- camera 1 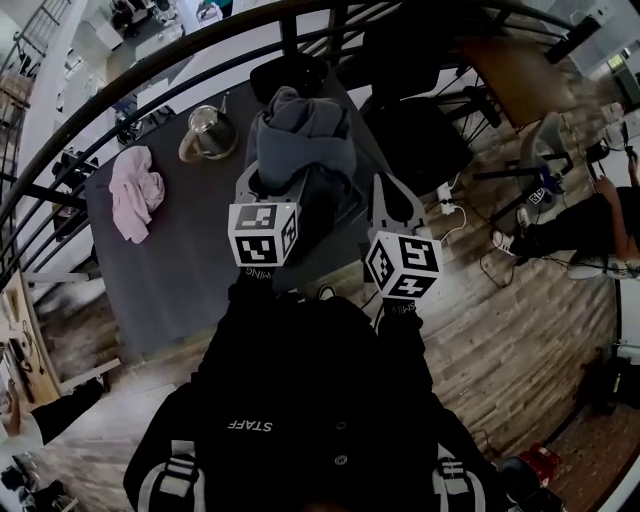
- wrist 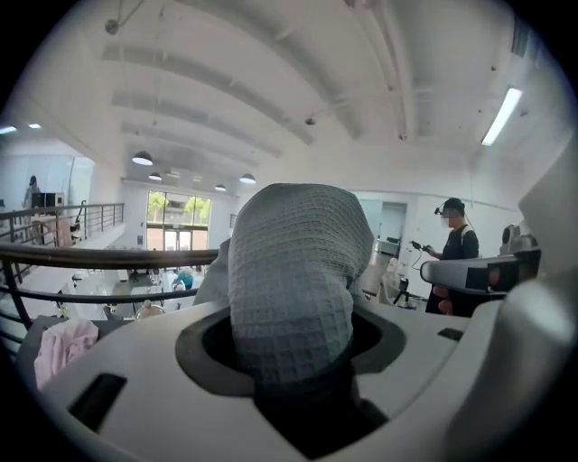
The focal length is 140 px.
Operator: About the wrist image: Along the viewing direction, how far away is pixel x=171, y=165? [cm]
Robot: 407 centimetres
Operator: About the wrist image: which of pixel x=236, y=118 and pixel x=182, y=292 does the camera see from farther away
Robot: pixel x=236, y=118
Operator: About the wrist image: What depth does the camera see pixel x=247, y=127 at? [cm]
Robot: 329 centimetres
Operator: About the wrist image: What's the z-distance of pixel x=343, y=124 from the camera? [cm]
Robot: 248 centimetres
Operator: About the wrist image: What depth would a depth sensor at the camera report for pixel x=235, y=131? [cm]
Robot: 336 centimetres
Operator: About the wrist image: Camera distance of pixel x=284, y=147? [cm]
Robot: 435 centimetres
